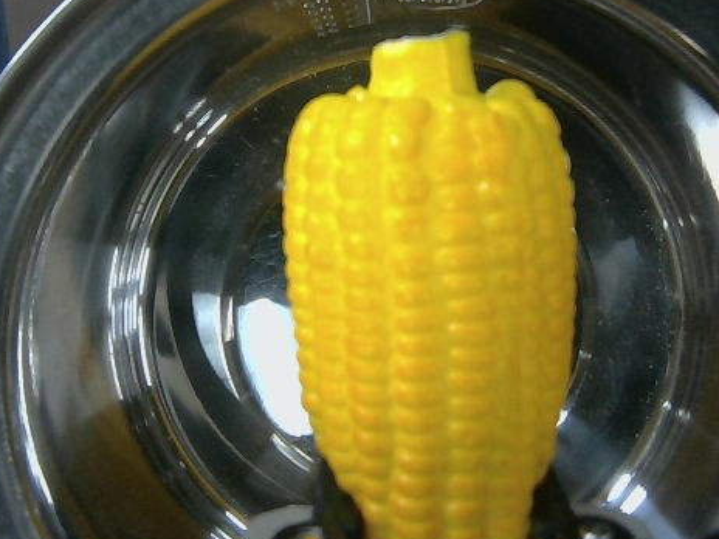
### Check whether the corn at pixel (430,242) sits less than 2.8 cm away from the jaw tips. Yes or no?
no

